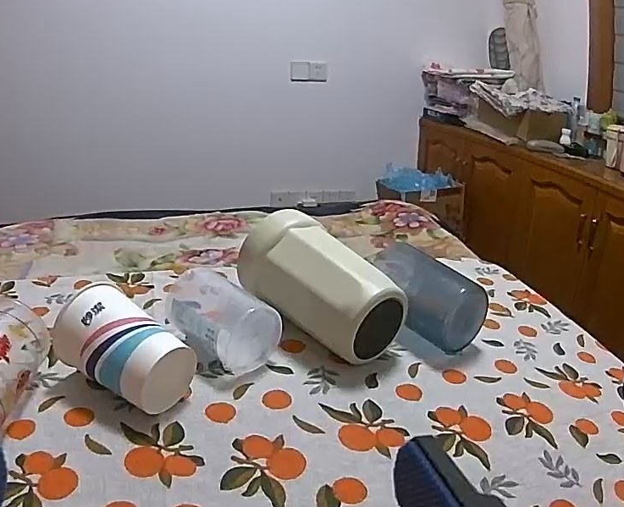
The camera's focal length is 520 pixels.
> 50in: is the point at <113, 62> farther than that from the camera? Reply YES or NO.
YES
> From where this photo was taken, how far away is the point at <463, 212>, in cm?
223.6
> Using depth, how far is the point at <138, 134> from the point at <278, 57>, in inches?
27.9
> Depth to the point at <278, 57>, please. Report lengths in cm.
221.7
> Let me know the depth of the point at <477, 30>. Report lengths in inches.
96.7
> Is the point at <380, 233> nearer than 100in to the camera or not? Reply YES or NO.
YES
